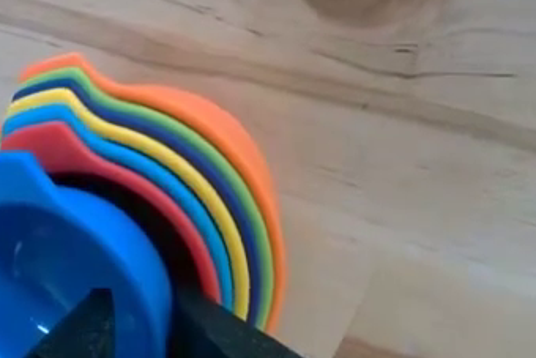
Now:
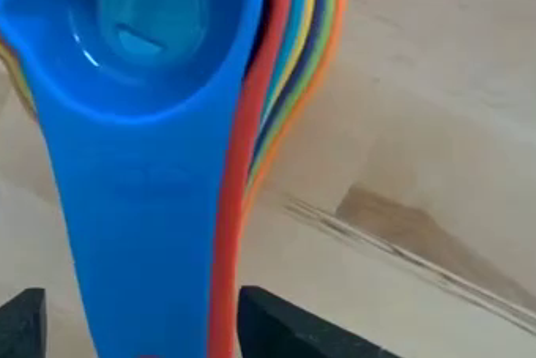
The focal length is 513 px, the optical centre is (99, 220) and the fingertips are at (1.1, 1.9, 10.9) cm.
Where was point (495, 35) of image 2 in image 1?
[462, 194]
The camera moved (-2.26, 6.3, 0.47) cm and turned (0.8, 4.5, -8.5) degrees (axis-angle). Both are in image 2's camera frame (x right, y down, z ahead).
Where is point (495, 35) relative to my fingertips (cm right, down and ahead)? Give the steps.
In image 1: (462, 194)
Lens distortion: small
With the camera's turn undone = (462, 194) rotated by (-0.8, -4.5, 8.5) degrees = (404, 251)
Parallax in y = 251 - 35 = 216 px
Pixels from centre = 251 - 220 = 31 px
Depth = (focal length * move down - pixels from centre * move ahead) / parallax = (513 * 6.3 - 31 * 0.47) / 216 = (3231.9 - 14.57) / 216 = 3217.33 / 216 = 14.9 cm
Right of the camera ~ 11.7 cm
Down from the camera ~ -5.5 cm
Offset = (right, down, depth) - fingertips = (11.7, -5.5, 14.9) - (1.1, 1.9, 10.9) = (10.6, -7.4, 4.0) cm
Between the fingers? no
